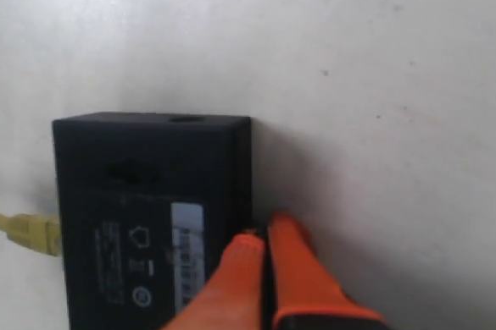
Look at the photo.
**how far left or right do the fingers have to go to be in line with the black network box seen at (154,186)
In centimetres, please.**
3.1 cm left

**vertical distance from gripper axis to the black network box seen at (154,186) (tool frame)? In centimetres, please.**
2.2 cm up

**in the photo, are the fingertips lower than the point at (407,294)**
no

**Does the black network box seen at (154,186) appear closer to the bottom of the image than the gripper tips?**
no

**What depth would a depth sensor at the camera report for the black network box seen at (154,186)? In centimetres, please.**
11.3 cm

